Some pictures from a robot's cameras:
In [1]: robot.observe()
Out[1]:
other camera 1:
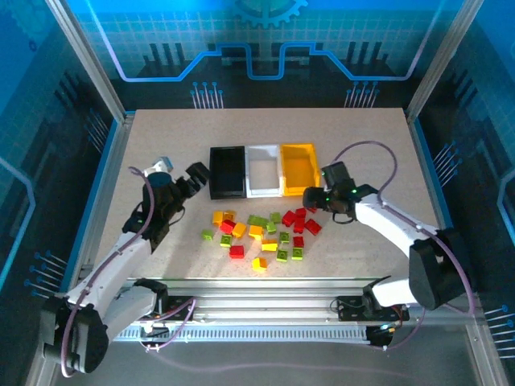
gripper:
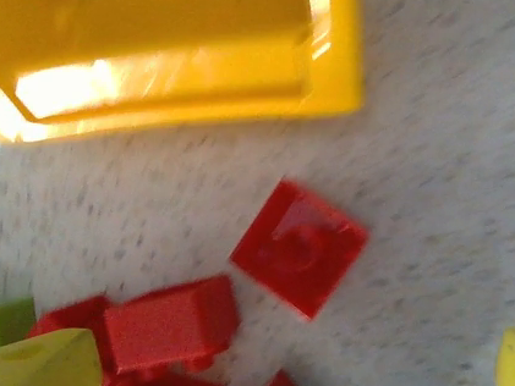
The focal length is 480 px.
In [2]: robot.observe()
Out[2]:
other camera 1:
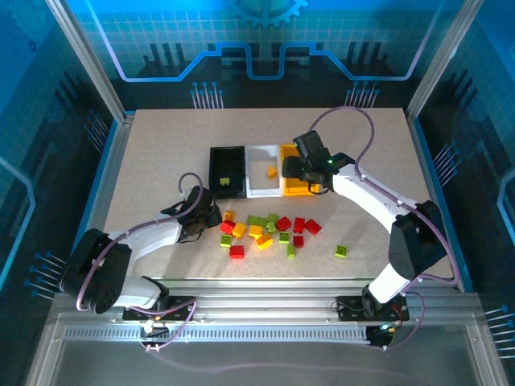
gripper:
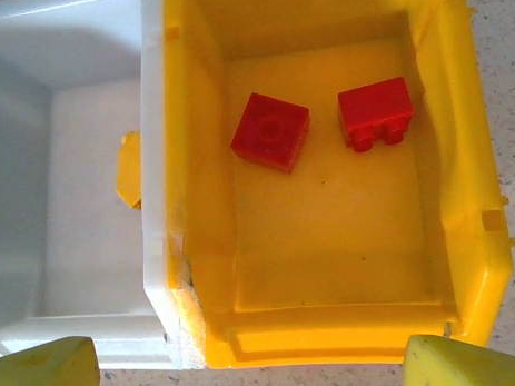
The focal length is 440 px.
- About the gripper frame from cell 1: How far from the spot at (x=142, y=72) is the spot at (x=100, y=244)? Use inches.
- about 3.1in
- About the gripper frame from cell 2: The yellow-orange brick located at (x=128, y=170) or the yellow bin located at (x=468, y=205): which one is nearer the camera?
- the yellow bin
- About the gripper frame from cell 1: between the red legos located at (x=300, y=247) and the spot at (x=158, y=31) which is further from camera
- the spot at (x=158, y=31)
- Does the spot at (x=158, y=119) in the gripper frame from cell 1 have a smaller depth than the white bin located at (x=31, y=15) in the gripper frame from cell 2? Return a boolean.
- true
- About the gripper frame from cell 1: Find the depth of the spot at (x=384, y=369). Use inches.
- about 6.3in
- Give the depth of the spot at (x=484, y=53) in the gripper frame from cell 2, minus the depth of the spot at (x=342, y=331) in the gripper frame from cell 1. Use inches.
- 2.9in
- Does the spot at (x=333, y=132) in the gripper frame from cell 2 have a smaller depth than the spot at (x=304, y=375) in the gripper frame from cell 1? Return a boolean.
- false
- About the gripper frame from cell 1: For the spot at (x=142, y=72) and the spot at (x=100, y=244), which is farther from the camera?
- the spot at (x=100, y=244)
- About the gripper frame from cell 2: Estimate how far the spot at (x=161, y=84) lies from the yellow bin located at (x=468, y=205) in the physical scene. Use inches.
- about 5.0in
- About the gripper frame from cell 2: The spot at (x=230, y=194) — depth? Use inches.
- about 9.3in
